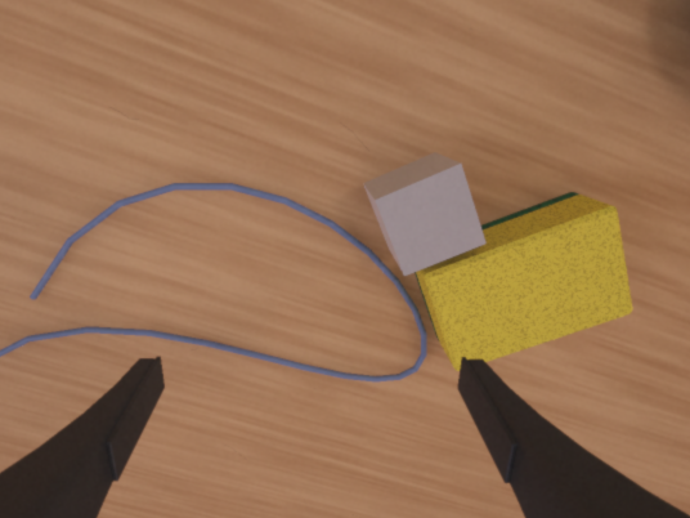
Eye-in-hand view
the block @ 425,211 camera depth: 20.0 cm
distance camera to the sponge @ 529,280: 22.1 cm
sensor-to-pixel 252,472 distance: 29.1 cm
pixel 205,62 z distance from camera: 20.4 cm
pixel 182,236 observed depth: 23.2 cm
pixel 627,249 distance to camera: 26.0 cm
pixel 92,90 depth: 20.3 cm
